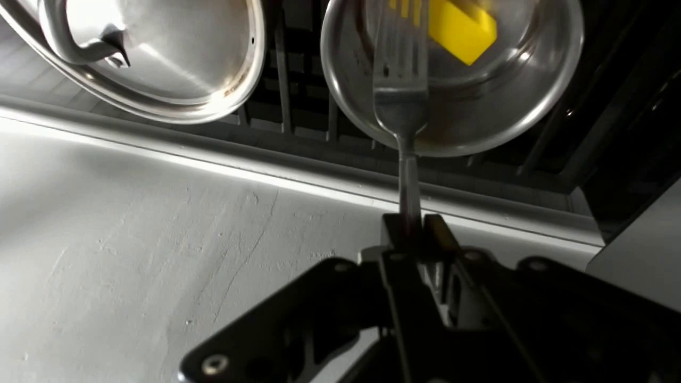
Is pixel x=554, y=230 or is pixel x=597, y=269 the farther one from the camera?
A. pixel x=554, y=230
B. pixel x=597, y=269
A
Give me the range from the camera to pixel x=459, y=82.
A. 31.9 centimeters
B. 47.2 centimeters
A
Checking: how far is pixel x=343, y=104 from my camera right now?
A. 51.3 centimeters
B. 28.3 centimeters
B
